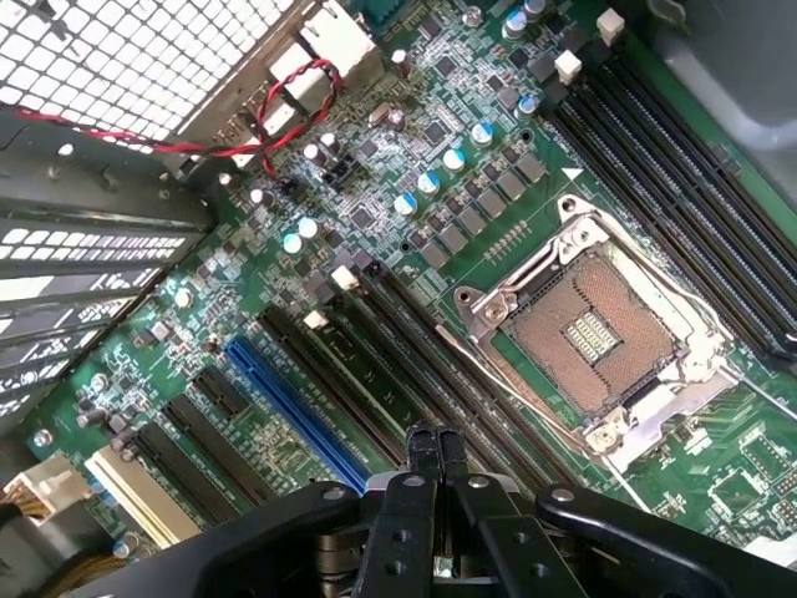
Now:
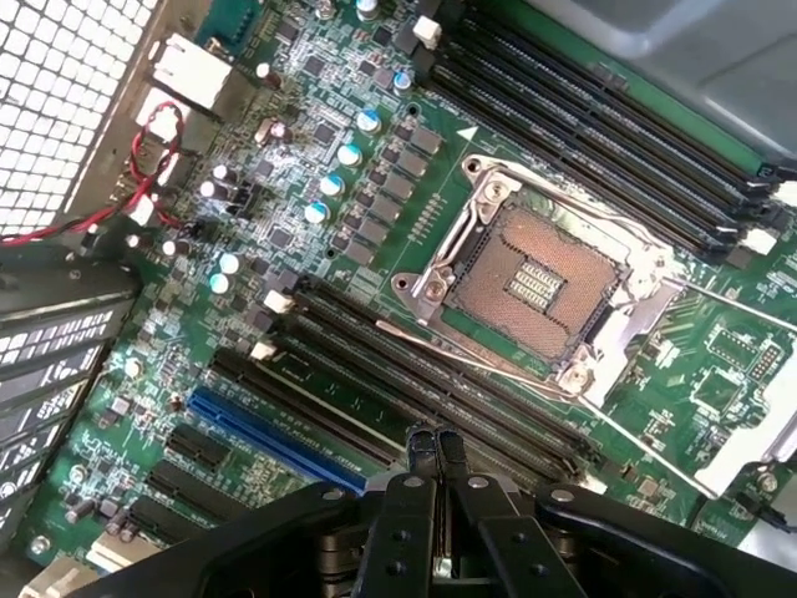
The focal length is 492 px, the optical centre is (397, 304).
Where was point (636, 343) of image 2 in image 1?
[673, 422]
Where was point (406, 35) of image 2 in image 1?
[543, 63]
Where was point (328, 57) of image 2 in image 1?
[461, 62]
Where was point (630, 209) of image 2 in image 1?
[706, 292]
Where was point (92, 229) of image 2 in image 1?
[195, 157]
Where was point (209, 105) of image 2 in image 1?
[343, 74]
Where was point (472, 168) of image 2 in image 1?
[566, 207]
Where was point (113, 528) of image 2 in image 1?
[118, 445]
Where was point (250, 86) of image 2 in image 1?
[381, 68]
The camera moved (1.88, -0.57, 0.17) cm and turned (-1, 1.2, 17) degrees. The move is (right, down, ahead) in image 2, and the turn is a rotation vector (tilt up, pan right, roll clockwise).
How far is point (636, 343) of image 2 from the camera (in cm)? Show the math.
Match in image 1: (673, 422)
Lens distortion: small
Corrected for the turn = (673, 422) rotated by (1, -1.2, -17) degrees = (680, 329)
Shift in x = 680 − 636 = 44 px
Pixels from centre = 680 − 397 = 283 px
Depth = (focal length × move right − pixels from centre × move ahead) ÷ shift = (492 × 1.88 − 283 × 0.17) ÷ 44 = (924.96 − 48.11) ÷ 44 = 876.85 ÷ 44 = 19.9 cm
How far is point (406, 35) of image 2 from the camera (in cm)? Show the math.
Match in image 1: (543, 63)
Lens distortion: small
Corrected for the turn = (543, 63) rotated by (1, -1.2, -17) degrees = (455, 23)
Shift in x = 455 − 406 = 49 px
Pixels from centre = 455 − 397 = 58 px
Depth = (focal length × move right − pixels from centre × move ahead) ÷ shift = (492 × 1.88 − 58 × 0.17) ÷ 49 = (924.96 − 9.86) ÷ 49 = 915.1 ÷ 49 = 18.7 cm
